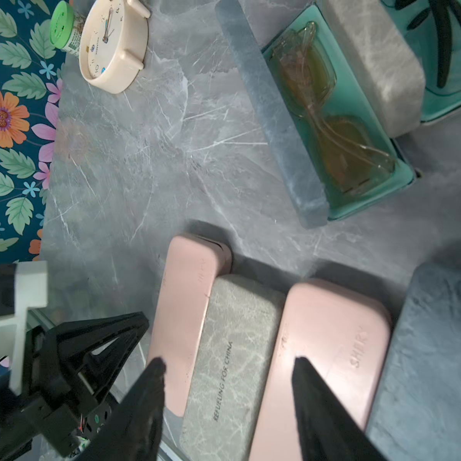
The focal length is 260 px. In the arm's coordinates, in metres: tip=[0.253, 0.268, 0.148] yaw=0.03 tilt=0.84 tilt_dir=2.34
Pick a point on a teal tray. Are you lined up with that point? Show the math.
Teal tray: at (349, 103)
Going straight down, the gripper lands at: (312, 319)
Gap right in the image ≈ 0.027 m
Gap up in the image ≈ 0.148 m
Image right, in the arm's axes = (cos(yaw), sin(yaw)) = (cos(0.03), sin(0.03)) = (1.000, 0.030)
Image up, in the arm's axes = (-sin(yaw), cos(yaw)) = (-0.030, 1.000)
Move = gap right × image right + gap up × image up = 0.027 × (1.000, 0.030) + 0.148 × (-0.030, 1.000) = (0.023, 0.149) m
New position = tip + move = (0.253, 0.268) + (0.023, 0.149) = (0.276, 0.417) m
Length of the move = √(0.023² + 0.149²) = 0.151 m
Lined up (within 0.02 m)? 0.151 ≥ 0.02, so no
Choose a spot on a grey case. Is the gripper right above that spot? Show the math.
Grey case: at (244, 309)
Going straight down, the gripper lands at: (312, 319)
Gap right in the image ≈ -0.053 m
Gap up in the image ≈ 0.001 m
Image right, in the arm's axes = (cos(yaw), sin(yaw)) = (cos(0.03), sin(0.03)) = (1.000, 0.030)
Image up, in the arm's axes = (-sin(yaw), cos(yaw)) = (-0.030, 1.000)
Move = gap right × image right + gap up × image up = -0.053 × (1.000, 0.030) + 0.001 × (-0.030, 1.000) = (-0.053, -0.001) m
New position = tip + move = (0.253, 0.268) + (-0.053, -0.001) = (0.200, 0.267) m
Length of the move = √((-0.053)² + (-0.001)²) = 0.053 m
Lined up (within 0.02 m)? 0.053 ≥ 0.02, so no
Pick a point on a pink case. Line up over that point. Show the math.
Pink case: at (198, 258)
Going straight down, the gripper lands at: (312, 319)
Gap right in the image ≈ -0.104 m
Gap up in the image ≈ 0.039 m
Image right, in the arm's axes = (cos(yaw), sin(yaw)) = (cos(0.03), sin(0.03)) = (1.000, 0.030)
Image up, in the arm's axes = (-sin(yaw), cos(yaw)) = (-0.030, 1.000)
Move = gap right × image right + gap up × image up = -0.104 × (1.000, 0.030) + 0.039 × (-0.030, 1.000) = (-0.105, 0.036) m
New position = tip + move = (0.253, 0.268) + (-0.105, 0.036) = (0.148, 0.304) m
Length of the move = √((-0.105)² + 0.036²) = 0.111 m
Already lined up (within 0.02 m)? 0.111 ≥ 0.02, so no
